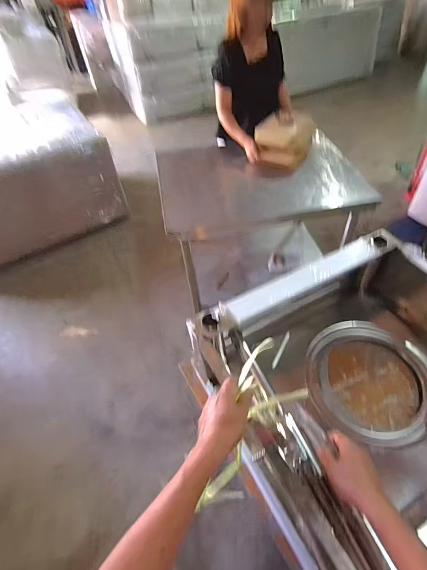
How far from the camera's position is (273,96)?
5.967 feet

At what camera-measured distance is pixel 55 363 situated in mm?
1953

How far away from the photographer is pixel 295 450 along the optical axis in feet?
1.932

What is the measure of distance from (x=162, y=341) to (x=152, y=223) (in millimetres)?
1122

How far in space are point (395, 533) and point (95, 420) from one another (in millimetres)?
1517

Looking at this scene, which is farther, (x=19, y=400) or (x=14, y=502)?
(x=19, y=400)

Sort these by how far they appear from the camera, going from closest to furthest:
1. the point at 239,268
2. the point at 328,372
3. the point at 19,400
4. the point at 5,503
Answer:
1. the point at 328,372
2. the point at 5,503
3. the point at 19,400
4. the point at 239,268

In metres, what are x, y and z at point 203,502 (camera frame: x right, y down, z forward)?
(-0.018, 0.435, 0.641)

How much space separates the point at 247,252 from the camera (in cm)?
226.2

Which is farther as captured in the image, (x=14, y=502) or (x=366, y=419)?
(x=14, y=502)

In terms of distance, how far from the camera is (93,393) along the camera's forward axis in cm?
174.0

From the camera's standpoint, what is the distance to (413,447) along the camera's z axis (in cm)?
71.5

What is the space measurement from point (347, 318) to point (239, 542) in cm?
95.2

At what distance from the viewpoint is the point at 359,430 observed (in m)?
0.759

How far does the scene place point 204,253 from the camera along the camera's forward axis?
88.28 inches

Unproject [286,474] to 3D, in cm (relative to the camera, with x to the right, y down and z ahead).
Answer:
(12.8, 32.9, 54.2)

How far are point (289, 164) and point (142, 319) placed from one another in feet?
4.261

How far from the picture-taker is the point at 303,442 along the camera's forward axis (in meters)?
0.648

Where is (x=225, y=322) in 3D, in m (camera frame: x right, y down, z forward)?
(0.032, 0.093, 0.811)

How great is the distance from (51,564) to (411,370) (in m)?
1.525

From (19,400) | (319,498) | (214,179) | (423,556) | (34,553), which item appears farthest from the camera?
(214,179)

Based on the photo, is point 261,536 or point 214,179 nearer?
point 261,536

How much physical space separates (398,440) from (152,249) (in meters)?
2.331
